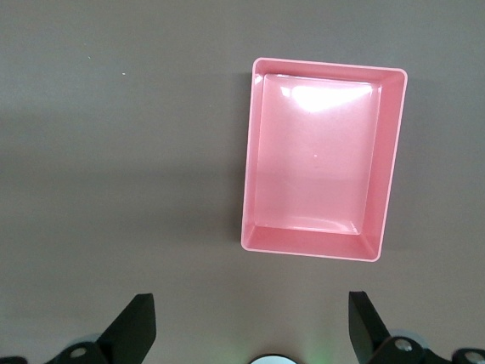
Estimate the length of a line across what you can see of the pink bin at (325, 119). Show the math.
Real span ≈ 32.4 cm
Opposite edges: (314, 255), (330, 63)
Span in pixels = √((330 − 314)² + (255 − 63)²) = 193 px
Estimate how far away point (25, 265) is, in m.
0.701
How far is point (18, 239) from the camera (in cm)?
69.0
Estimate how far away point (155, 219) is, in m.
0.671
